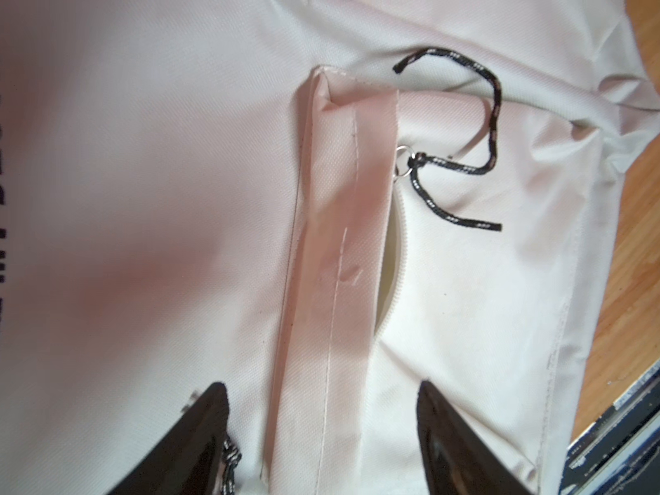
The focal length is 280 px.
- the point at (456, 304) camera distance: 15 centimeters.
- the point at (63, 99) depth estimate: 10 centimeters.
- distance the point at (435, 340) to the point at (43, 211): 19 centimeters.
